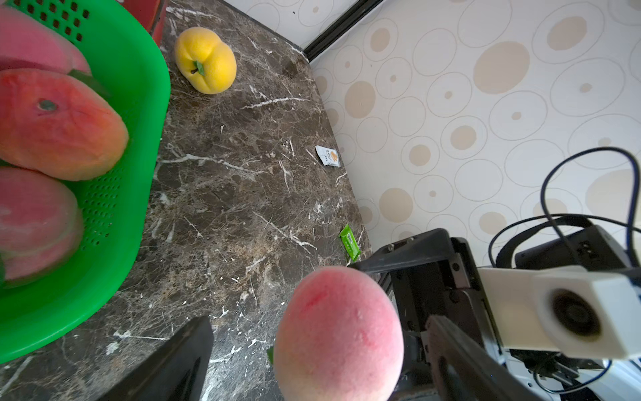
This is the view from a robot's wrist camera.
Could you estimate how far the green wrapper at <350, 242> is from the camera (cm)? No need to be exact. about 58 cm
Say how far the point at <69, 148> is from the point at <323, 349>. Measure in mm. about 202 mm
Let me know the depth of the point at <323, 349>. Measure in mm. about 106 mm
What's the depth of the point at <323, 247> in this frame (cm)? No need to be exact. about 51 cm
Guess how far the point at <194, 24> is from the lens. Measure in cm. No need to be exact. about 40 cm
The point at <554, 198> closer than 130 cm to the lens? yes
